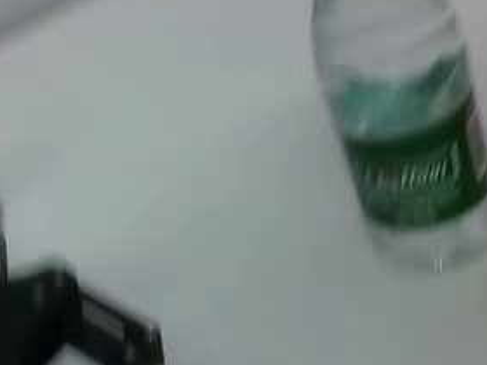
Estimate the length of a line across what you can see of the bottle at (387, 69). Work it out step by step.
True size ≈ 5.8 cm
Edge pixels: (323, 91), (464, 45)
Apparent size = √((464 − 323)² + (91 − 45)²) = 148 px
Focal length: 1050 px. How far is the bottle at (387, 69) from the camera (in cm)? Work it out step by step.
Depth = focal length × true size ÷ apparent size = 1050 × 5.8 ÷ 148 = 41.1 cm
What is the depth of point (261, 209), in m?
0.56
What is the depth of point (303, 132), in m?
0.60
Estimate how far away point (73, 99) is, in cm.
71.7
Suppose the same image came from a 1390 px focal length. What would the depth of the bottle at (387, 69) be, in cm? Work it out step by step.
Depth = focal length × true size ÷ apparent size = 1390 × 5.8 ÷ 148 = 54.5 cm
